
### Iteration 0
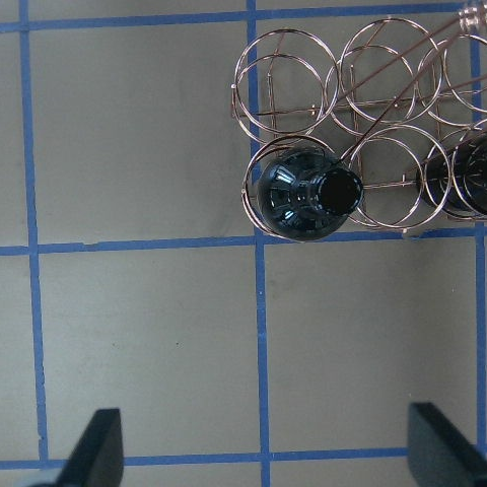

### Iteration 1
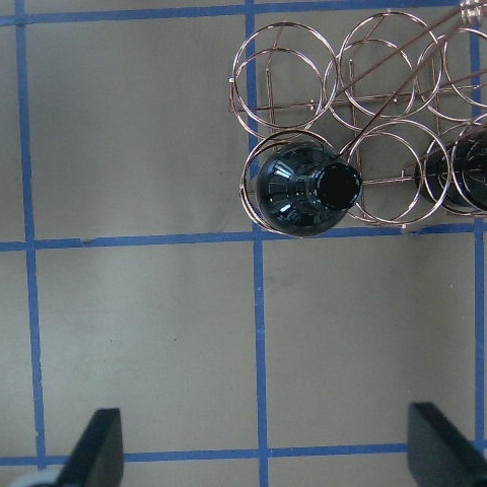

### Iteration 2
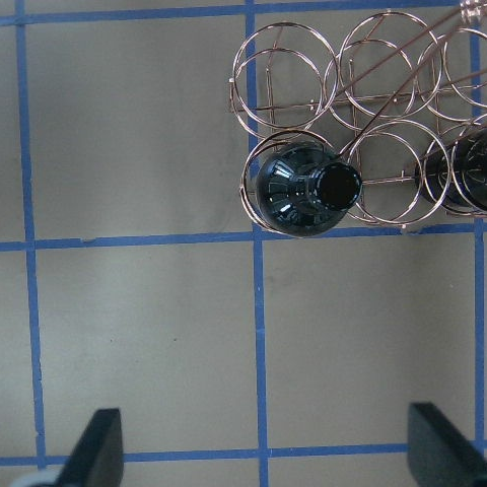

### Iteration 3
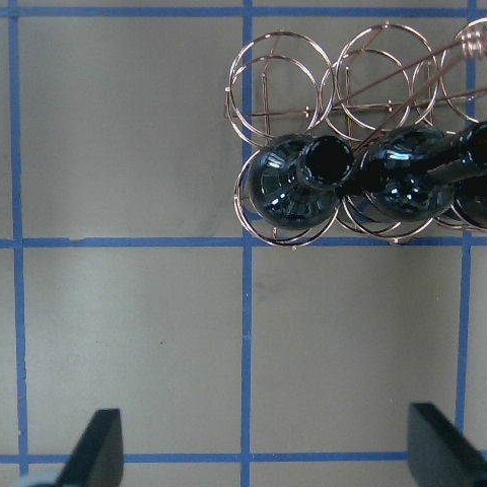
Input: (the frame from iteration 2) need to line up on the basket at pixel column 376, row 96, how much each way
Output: 5.7 inches to the right; 7.1 inches up
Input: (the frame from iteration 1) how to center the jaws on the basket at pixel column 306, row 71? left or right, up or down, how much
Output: 2.8 inches to the right; 8.2 inches up
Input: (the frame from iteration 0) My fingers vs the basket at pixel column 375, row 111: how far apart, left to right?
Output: 5.8 inches to the right
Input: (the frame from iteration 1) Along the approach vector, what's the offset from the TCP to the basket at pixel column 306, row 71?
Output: ~14.0 inches
